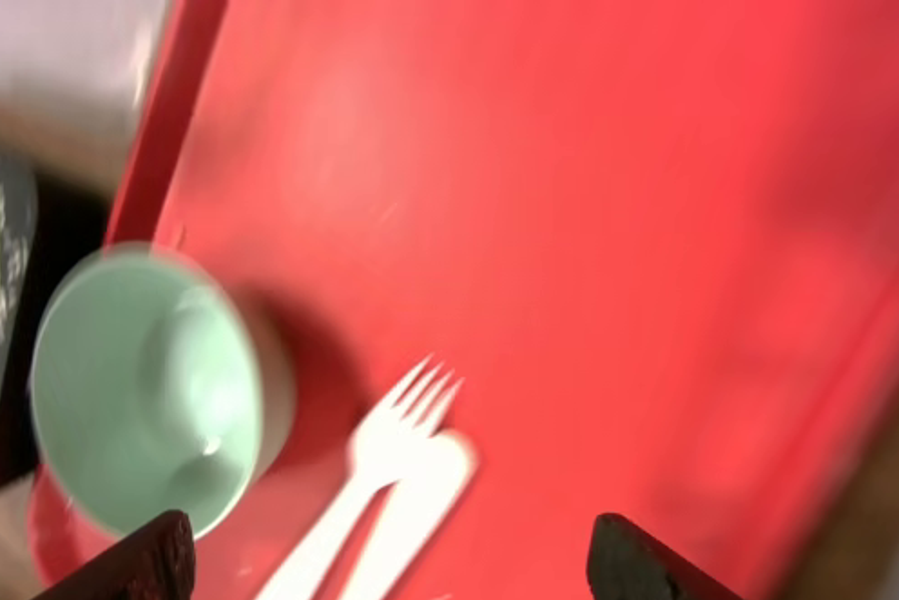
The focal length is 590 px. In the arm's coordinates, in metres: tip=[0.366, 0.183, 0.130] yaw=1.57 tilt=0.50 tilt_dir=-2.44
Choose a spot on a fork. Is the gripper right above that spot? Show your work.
Fork: pixel (403, 419)
Where the gripper would land: (513, 400)
Offset right in the picture ≈ -0.044 m
Offset up in the picture ≈ -0.011 m
Picture right, in the arm's axes = (cos(yaw), sin(yaw)) = (cos(1.57), sin(1.57)) = (0.001, 1.000)
Picture up, in the arm's axes = (-sin(yaw), cos(yaw)) = (-1.000, 0.001)
Move = offset right · picture right + offset up · picture up = -0.044 · (0.001, 1.000) + (-0.011) · (-1.000, 0.001) = (0.011, -0.044) m
Target = tip + move = (0.366, 0.183) + (0.011, -0.044) = (0.377, 0.139) m
Length of the move = √(0.011² + (-0.044)²) = 0.045 m
Lined up (within 0.02 m)? 0.045 ≥ 0.02, so no
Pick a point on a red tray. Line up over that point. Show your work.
Red tray: pixel (624, 200)
Where the gripper would land: (513, 400)
Offset right in the picture ≈ 0.038 m
Offset up in the picture ≈ 0.074 m
Picture right, in the arm's axes = (cos(yaw), sin(yaw)) = (cos(1.57), sin(1.57)) = (0.001, 1.000)
Picture up, in the arm's axes = (-sin(yaw), cos(yaw)) = (-1.000, 0.001)
Move = offset right · picture right + offset up · picture up = 0.038 · (0.001, 1.000) + 0.074 · (-1.000, 0.001) = (-0.074, 0.038) m
Target = tip + move = (0.366, 0.183) + (-0.074, 0.038) = (0.292, 0.221) m
Length of the move = √((-0.074)² + 0.038²) = 0.083 m
Lined up before the move (within 0.02 m)? 0.083 ≥ 0.02, so no
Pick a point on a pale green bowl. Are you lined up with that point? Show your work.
Pale green bowl: pixel (162, 379)
Where the gripper would land: (513, 400)
Offset right in the picture ≈ -0.168 m
Offset up in the picture ≈ -0.002 m
Picture right, in the arm's axes = (cos(yaw), sin(yaw)) = (cos(1.57), sin(1.57)) = (0.001, 1.000)
Picture up, in the arm's axes = (-sin(yaw), cos(yaw)) = (-1.000, 0.001)
Move = offset right · picture right + offset up · picture up = -0.168 · (0.001, 1.000) + (-0.002) · (-1.000, 0.001) = (0.002, -0.168) m
Target = tip + move = (0.366, 0.183) + (0.002, -0.168) = (0.368, 0.015) m
Length of the move = √(0.002² + (-0.168)²) = 0.168 m
Lined up (within 0.02 m)? 0.168 ≥ 0.02, so no
